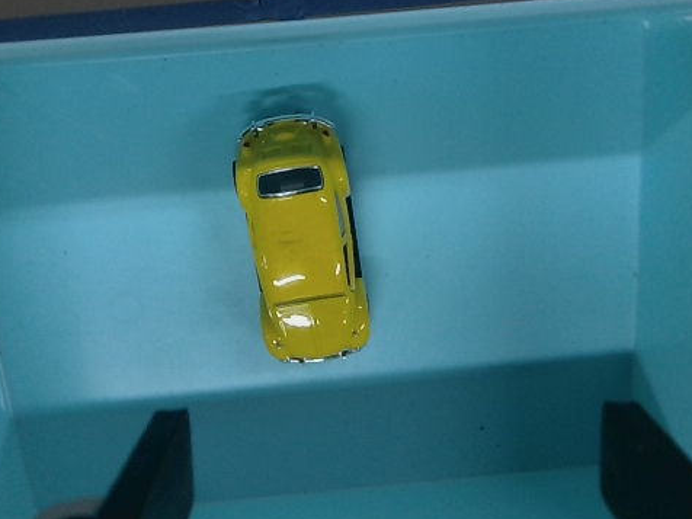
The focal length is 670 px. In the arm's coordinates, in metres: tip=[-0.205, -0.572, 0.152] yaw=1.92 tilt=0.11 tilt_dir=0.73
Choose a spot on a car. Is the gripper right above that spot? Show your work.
Car: at (288, 169)
Going straight down, the gripper lands at: (359, 262)
Gap right in the image ≈ -0.027 m
Gap up in the image ≈ 0.043 m
Image right, in the arm's axes = (cos(yaw), sin(yaw)) = (cos(1.92), sin(1.92)) = (-0.342, 0.940)
Image up, in the arm's axes = (-sin(yaw), cos(yaw)) = (-0.940, -0.342)
Move = gap right * image right + gap up * image up = -0.027 * (-0.342, 0.940) + 0.043 * (-0.940, -0.342) = (-0.031, -0.040) m
New position = tip + move = (-0.205, -0.572) + (-0.031, -0.040) = (-0.236, -0.612) m
Distance to move = sqrt((-0.031)^2 + (-0.040)^2) = 0.051 m
Lined up (within 0.02 m)? 0.051 >= 0.02, so no
